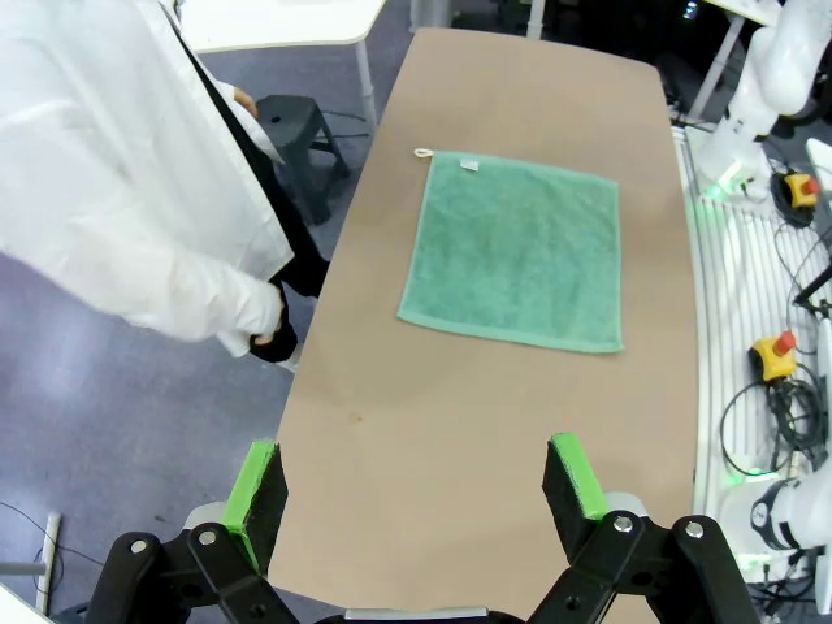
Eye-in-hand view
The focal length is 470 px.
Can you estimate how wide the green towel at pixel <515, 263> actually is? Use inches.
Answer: About 13.1 in.
